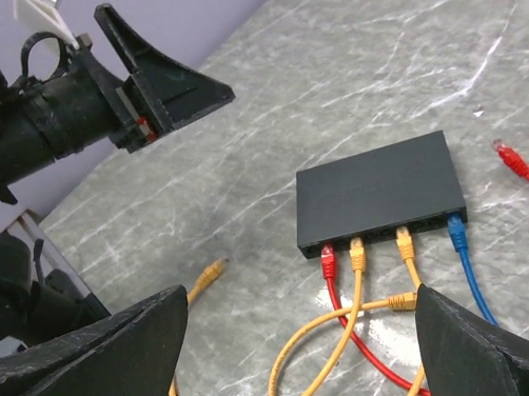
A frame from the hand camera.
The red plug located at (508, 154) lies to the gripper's right.
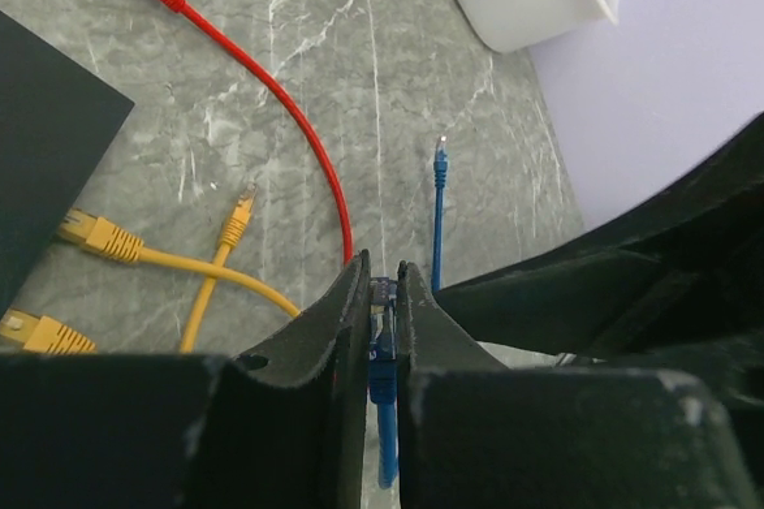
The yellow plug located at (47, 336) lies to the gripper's left.
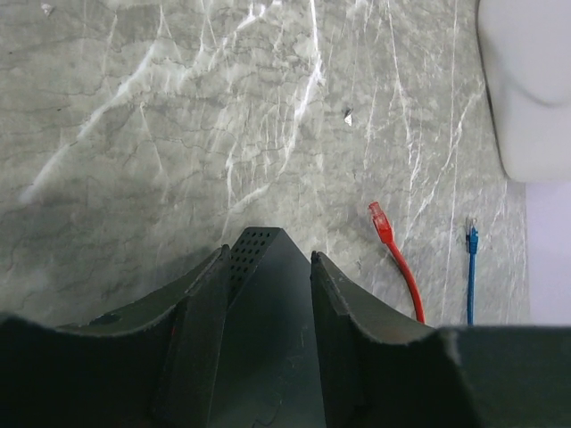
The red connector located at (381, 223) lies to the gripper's right.
